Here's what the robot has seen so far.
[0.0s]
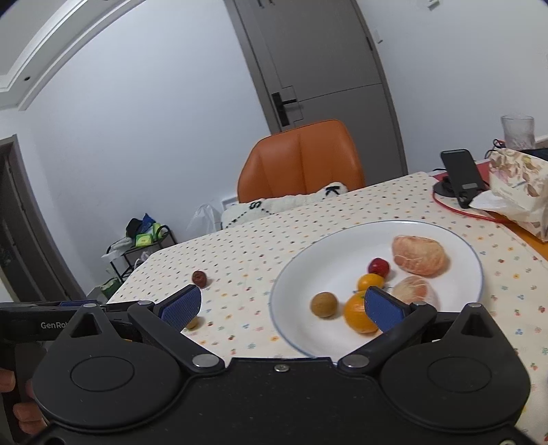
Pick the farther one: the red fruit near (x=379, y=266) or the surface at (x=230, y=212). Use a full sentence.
Between the red fruit near (x=379, y=266) and the surface at (x=230, y=212), the object deeper in the scene is the surface at (x=230, y=212).

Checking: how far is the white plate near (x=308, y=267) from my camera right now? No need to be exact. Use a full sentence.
The distance from the camera to the white plate near (x=308, y=267) is 29 cm.

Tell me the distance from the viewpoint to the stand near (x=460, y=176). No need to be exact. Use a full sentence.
From the viewpoint of this photo, the stand near (x=460, y=176) is 34 cm away.

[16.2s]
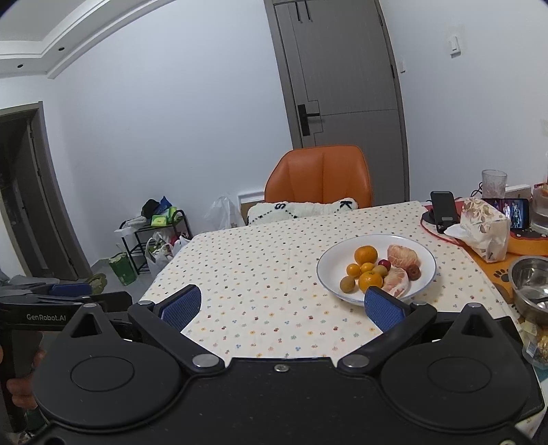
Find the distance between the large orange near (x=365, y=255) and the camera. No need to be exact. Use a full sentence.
In camera coordinates, the large orange near (x=365, y=255) has a depth of 44 cm.

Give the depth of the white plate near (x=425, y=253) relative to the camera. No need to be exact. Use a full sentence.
The distance from the camera to the white plate near (x=425, y=253) is 40 cm.

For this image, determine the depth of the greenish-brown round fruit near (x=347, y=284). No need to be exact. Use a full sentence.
From the viewpoint of this photo, the greenish-brown round fruit near (x=347, y=284) is 39 cm away.

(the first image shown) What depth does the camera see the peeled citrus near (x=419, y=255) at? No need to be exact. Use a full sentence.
In camera coordinates, the peeled citrus near (x=419, y=255) has a depth of 23 cm.

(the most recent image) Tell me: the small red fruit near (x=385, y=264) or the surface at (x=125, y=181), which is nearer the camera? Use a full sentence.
Looking at the small red fruit near (x=385, y=264) and the surface at (x=125, y=181), the camera sits closer to the small red fruit near (x=385, y=264).

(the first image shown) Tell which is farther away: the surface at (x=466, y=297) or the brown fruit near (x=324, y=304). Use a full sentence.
In terms of distance to the camera, between the surface at (x=466, y=297) and the brown fruit near (x=324, y=304) the larger belongs to the brown fruit near (x=324, y=304).

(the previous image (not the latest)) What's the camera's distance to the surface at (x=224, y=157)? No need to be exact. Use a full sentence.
Seen from the camera, the surface at (x=224, y=157) lies at a depth of 170 cm.

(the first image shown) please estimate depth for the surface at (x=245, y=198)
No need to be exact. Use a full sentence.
The estimated depth of the surface at (x=245, y=198) from the camera is 91 cm.

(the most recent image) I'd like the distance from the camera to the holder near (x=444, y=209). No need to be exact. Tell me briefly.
The depth of the holder near (x=444, y=209) is 52 cm.

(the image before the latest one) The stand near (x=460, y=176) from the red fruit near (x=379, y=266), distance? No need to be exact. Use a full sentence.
As the crow flies, the stand near (x=460, y=176) to the red fruit near (x=379, y=266) is 25 cm.

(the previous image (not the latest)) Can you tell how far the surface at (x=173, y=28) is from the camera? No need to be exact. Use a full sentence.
Seen from the camera, the surface at (x=173, y=28) lies at a depth of 130 cm.

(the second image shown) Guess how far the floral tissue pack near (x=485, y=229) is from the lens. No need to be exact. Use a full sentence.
From the lens, the floral tissue pack near (x=485, y=229) is about 36 cm away.

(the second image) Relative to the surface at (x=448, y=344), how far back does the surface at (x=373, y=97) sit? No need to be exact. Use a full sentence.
The camera's distance to the surface at (x=373, y=97) is greater than its distance to the surface at (x=448, y=344) by 156 cm.

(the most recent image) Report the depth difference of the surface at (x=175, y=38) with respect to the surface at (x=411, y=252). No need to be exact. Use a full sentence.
Taking the surface at (x=411, y=252) as the reference, the surface at (x=175, y=38) is farther away by 110 cm.

